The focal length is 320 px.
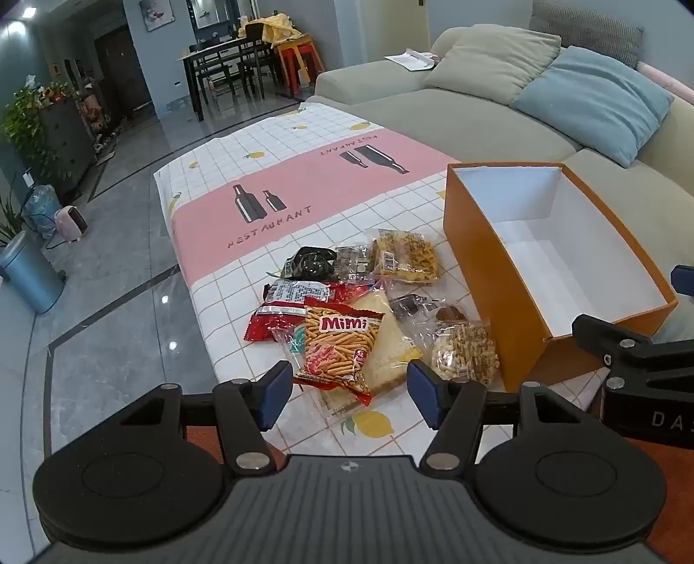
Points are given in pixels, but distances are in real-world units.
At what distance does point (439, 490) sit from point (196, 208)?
0.736m

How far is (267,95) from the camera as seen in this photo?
9.759 ft

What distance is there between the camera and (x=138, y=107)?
3.872 metres

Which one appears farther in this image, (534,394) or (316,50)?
(316,50)

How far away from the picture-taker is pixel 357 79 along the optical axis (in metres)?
1.083

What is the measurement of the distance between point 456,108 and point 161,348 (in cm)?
122.4

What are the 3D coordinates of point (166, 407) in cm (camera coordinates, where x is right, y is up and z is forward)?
(-5.1, -3.3, 7.5)

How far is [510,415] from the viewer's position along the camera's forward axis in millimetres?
87

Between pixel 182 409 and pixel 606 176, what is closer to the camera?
pixel 182 409

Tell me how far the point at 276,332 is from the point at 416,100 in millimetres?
981

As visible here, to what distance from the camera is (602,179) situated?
1.822 feet

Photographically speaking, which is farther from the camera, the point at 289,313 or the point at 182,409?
the point at 289,313

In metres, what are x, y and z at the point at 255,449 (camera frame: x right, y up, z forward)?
(-0.021, -0.036, 0.064)

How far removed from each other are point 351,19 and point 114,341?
2.766 meters

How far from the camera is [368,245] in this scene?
0.465 metres

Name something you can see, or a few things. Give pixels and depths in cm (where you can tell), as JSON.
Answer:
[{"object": "table", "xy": [243, 174], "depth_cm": 72.5}, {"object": "red packet", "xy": [278, 309], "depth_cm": 38.8}, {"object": "orange box", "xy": [485, 269], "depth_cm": 34.9}, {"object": "Mimi stick pack", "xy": [342, 346], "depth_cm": 30.2}, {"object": "clear peanut bag", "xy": [466, 353]}]

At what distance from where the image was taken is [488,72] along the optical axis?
874 mm

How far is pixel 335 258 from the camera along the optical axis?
451 mm
